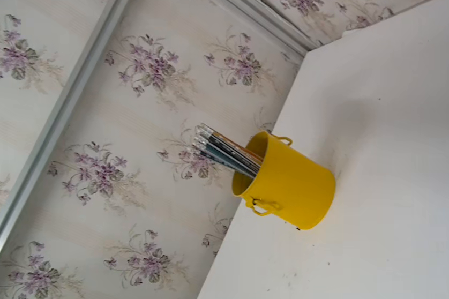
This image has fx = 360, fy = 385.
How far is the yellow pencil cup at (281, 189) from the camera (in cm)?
45.5
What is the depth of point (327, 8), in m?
0.690
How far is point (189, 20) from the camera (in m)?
0.765
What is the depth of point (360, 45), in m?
0.613
